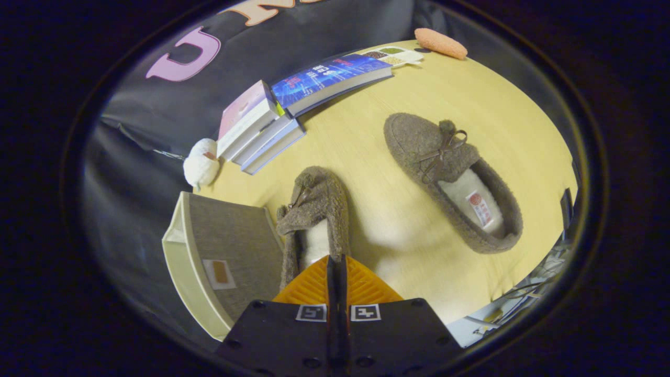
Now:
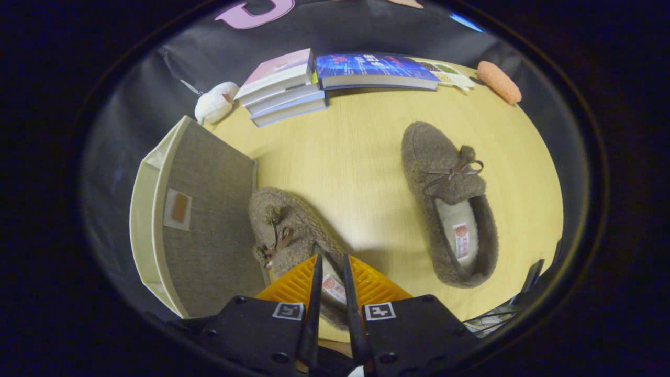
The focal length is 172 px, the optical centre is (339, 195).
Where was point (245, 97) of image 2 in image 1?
[226, 151]
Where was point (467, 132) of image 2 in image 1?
[441, 104]
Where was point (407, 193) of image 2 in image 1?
[411, 185]
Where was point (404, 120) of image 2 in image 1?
[378, 117]
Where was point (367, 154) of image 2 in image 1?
[360, 163]
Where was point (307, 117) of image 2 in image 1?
[291, 149]
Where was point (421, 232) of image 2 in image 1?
[442, 216]
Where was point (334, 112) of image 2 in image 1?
[313, 135]
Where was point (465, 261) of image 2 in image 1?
[493, 225]
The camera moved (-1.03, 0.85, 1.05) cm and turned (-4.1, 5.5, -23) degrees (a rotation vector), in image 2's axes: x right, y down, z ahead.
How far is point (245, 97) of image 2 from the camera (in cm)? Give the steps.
Same point in image 1: (226, 151)
Lens distortion: too large to triangulate
Depth by eye ≈ 24.1 cm
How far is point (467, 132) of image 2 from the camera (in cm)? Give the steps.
Same point in image 1: (441, 104)
Lens distortion: too large to triangulate
Depth by eye ≈ 24.0 cm
